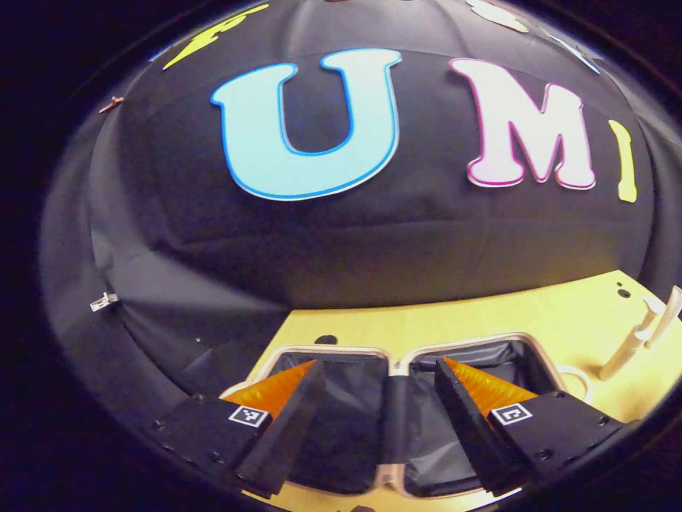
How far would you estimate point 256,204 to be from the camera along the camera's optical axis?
1.270 feet

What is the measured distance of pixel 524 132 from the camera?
24.7 centimetres

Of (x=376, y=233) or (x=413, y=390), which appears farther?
(x=376, y=233)

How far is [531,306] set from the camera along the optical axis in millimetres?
411

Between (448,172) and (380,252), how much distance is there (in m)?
0.207

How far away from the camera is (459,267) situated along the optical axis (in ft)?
1.422

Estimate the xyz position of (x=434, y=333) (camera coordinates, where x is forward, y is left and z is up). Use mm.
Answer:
(461, -204, -199)

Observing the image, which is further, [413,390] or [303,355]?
[303,355]

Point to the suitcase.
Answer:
(393,353)

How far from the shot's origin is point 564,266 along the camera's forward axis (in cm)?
37.8

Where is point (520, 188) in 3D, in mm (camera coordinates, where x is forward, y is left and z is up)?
(304, -314, 145)

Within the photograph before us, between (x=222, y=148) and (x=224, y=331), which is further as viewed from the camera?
(x=224, y=331)

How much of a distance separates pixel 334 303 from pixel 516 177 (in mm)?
522

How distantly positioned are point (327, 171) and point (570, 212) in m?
0.514

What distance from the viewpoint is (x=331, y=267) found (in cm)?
48.3

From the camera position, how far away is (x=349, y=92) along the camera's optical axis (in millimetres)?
271

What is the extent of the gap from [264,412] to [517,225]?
48.7 cm

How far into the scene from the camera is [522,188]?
0.304m
